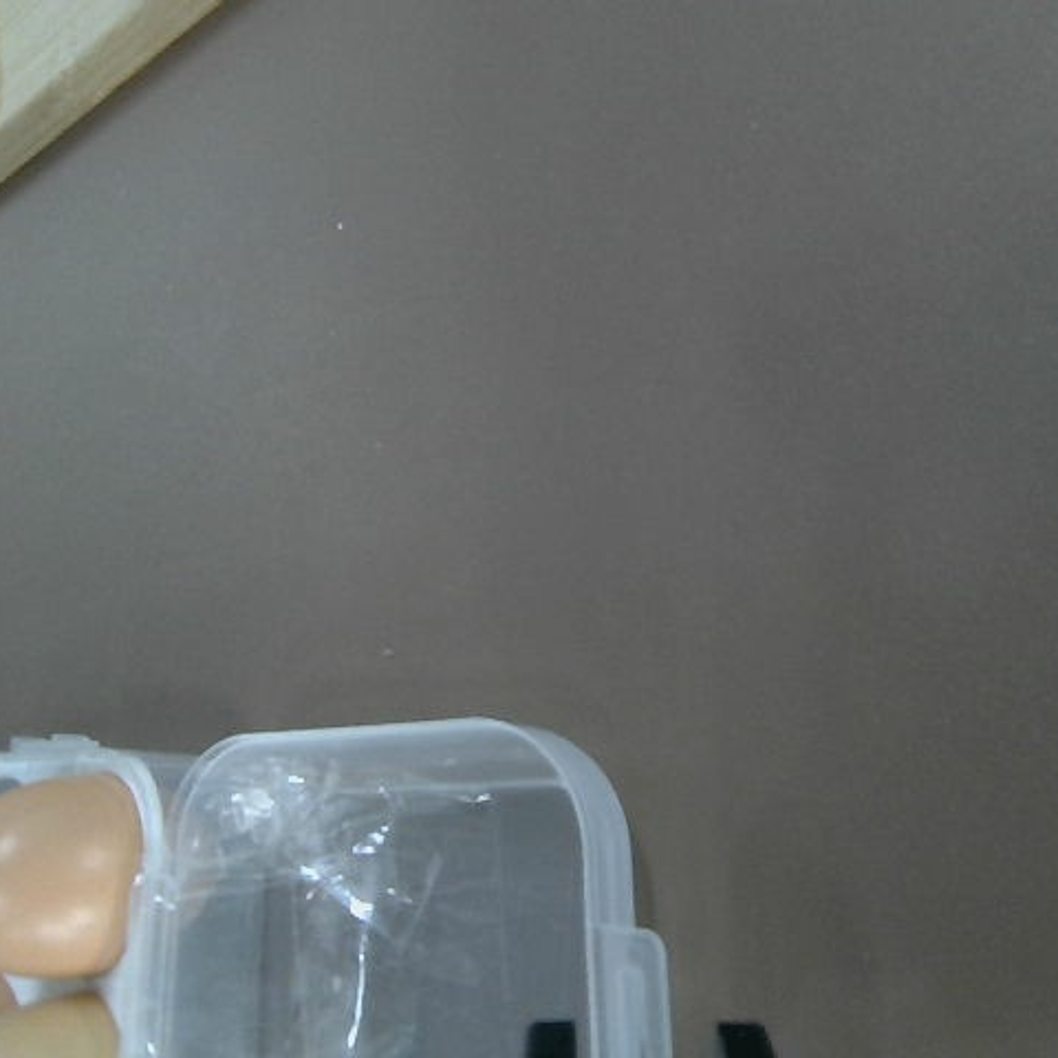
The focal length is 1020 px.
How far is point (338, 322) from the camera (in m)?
0.27
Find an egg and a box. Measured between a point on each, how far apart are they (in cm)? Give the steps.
Egg: at (31, 880), depth ≈ 20.8 cm
Box: at (393, 891), depth ≈ 21.7 cm
Offset in the image plane ≈ 7.3 cm
Depth offset = 21.7 - 20.8 = 0.9 cm
Straight-line distance = √(offset in the image plane² + depth offset²) = √(7.3² + 0.9²) = 7.4 cm
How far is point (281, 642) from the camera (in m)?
0.26
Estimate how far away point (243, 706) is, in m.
0.26
